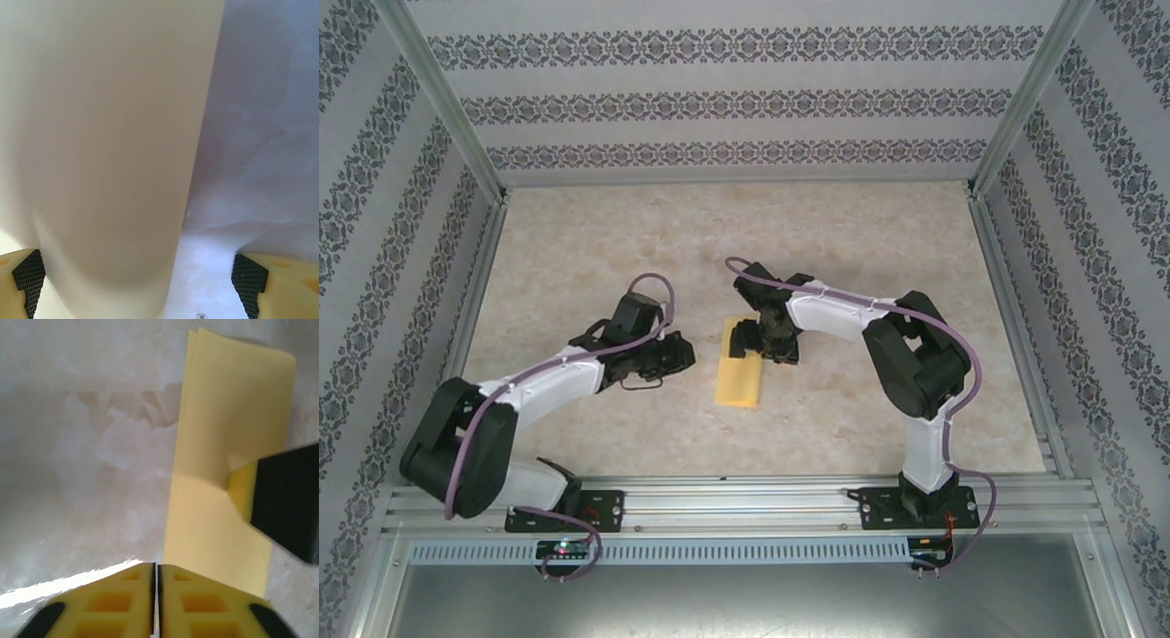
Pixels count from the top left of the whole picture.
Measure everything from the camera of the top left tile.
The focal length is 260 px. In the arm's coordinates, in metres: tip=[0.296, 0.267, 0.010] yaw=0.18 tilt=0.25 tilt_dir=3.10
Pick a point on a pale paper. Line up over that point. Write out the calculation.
Pale paper: at (80, 134)
Where the gripper would land: (144, 253)
Offset right in the image ≈ -0.020 m
Offset up in the image ≈ 0.044 m
Image right, in the arm's axes = (cos(yaw), sin(yaw)) = (cos(0.18), sin(0.18)) = (0.984, 0.179)
Image up, in the arm's axes = (-sin(yaw), cos(yaw)) = (-0.179, 0.984)
Move = offset right × image right + offset up × image up = -0.020 × (0.984, 0.179) + 0.044 × (-0.179, 0.984) = (-0.028, 0.040) m
Target = tip + move = (0.296, 0.267) + (-0.028, 0.040) = (0.268, 0.307) m
Distance to move = √((-0.028)² + 0.040²) = 0.049 m
Already lined up (within 0.02 m)? 0.049 ≥ 0.02, so no
